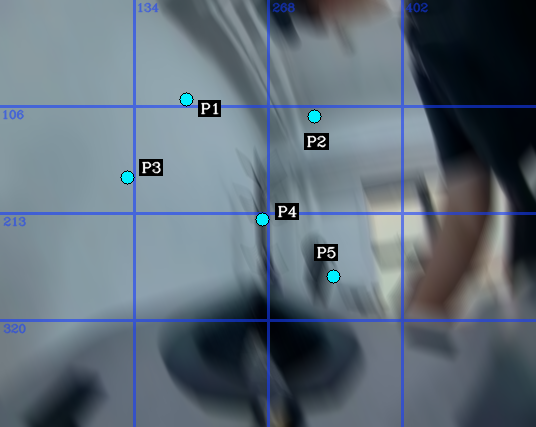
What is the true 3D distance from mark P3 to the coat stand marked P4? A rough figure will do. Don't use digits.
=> Eighty centimetres
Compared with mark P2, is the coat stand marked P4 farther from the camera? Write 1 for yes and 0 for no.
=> 0
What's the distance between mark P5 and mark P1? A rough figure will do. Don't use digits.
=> Two hundred fourteen centimetres
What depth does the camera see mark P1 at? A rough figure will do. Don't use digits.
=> Eighty-two centimetres
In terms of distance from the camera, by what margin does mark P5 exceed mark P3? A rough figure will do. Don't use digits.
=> One hundred twenty-seven centimetres
